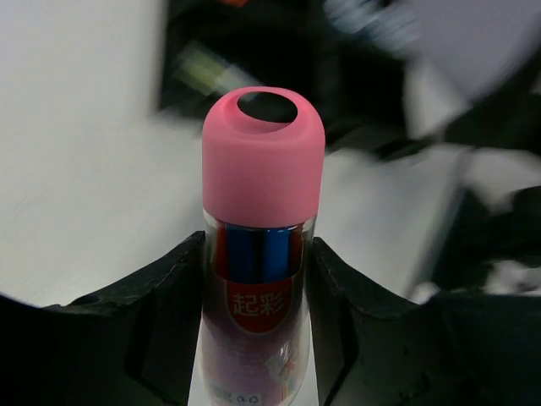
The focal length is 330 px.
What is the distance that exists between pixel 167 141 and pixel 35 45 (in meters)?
0.167

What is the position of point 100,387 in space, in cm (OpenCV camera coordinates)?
(-3.1, 3.3, 6.1)

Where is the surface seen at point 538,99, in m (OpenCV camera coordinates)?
(0.196, -0.078, 0.240)

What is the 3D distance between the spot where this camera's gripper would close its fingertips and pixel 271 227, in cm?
3.8

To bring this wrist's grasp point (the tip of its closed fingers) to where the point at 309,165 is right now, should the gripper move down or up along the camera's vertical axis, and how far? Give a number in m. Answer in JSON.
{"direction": "up", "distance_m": 0.030}

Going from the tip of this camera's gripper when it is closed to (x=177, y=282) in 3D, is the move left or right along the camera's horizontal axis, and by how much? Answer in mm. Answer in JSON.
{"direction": "left", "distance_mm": 21}

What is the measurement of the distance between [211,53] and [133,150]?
6.10 inches

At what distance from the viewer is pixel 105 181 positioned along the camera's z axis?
0.333 meters

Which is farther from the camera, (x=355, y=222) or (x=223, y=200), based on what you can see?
(x=355, y=222)

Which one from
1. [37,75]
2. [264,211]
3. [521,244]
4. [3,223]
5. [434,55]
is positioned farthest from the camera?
[434,55]

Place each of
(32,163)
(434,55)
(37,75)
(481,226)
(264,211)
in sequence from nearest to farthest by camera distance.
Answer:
1. (264,211)
2. (32,163)
3. (37,75)
4. (481,226)
5. (434,55)

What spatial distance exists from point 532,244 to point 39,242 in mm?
510

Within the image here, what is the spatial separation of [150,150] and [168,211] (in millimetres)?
73

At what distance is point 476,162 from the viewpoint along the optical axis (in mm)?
596

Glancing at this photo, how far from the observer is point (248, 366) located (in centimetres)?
13.0

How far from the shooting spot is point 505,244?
394 millimetres

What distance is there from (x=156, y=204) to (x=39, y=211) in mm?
104

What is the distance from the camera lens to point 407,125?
0.465m

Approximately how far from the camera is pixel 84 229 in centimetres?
31.2

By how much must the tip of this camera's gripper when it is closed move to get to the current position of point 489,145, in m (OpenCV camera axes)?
(0.181, -0.065, 0.113)

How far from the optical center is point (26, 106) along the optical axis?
0.325 meters

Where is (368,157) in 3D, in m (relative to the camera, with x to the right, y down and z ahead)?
(0.145, -0.071, 0.490)

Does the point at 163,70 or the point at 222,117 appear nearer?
the point at 222,117

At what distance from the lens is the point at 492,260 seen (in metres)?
0.433

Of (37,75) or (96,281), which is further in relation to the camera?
(37,75)

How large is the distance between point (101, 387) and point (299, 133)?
0.085m

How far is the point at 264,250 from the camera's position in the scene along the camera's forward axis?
0.115 meters
